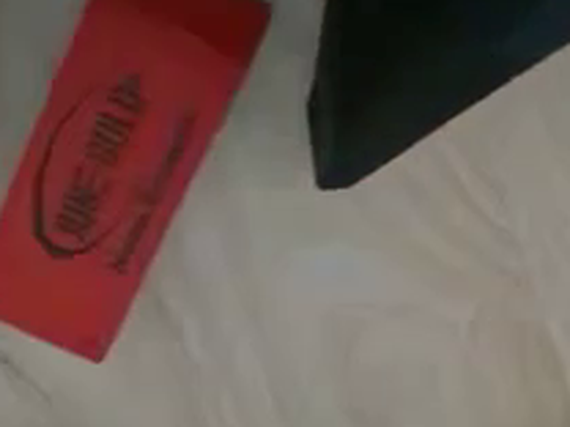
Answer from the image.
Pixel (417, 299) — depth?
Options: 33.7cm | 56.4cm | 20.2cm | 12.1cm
12.1cm
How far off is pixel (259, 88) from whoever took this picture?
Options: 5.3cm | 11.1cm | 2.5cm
11.1cm
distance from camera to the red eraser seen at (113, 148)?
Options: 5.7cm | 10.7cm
10.7cm
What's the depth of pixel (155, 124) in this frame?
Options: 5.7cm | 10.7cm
10.7cm
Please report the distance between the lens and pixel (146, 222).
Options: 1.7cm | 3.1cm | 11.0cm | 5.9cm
11.0cm
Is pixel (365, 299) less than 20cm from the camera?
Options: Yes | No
Yes
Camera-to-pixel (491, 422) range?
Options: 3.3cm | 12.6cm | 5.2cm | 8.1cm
12.6cm
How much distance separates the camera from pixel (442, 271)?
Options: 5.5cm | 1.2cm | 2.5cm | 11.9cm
11.9cm
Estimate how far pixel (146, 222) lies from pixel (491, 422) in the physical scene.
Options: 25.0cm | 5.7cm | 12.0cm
5.7cm
